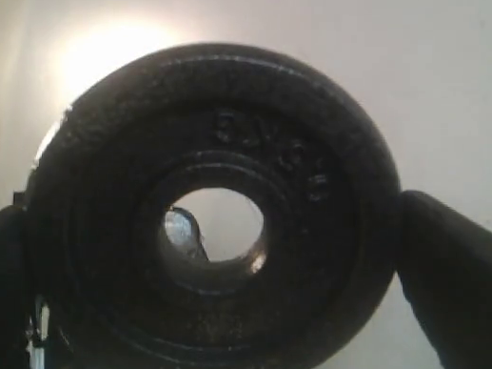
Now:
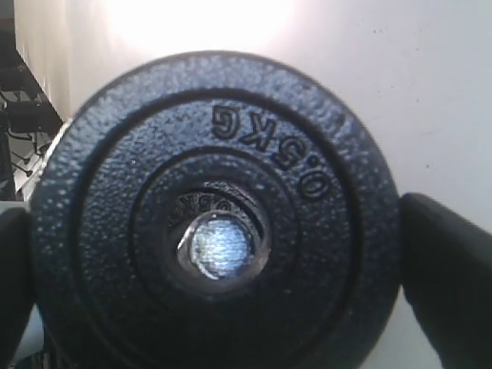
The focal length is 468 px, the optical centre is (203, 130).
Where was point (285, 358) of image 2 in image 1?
on the gripper
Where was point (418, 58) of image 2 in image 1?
hidden
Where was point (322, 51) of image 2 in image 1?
hidden
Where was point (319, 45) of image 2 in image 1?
hidden
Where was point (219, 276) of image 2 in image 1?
moved
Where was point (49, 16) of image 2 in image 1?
out of view
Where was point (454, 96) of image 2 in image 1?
hidden
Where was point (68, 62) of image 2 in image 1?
[0, 127]
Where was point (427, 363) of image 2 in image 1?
out of view
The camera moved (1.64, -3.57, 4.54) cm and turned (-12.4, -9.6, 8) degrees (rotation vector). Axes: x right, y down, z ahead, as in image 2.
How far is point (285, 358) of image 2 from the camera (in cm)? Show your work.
Same point in image 1: it moves with the camera, so can't triangulate
Depth ≈ 6.4 cm
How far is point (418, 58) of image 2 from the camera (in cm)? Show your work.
Same point in image 1: hidden, so can't triangulate
Depth ≈ 23.1 cm
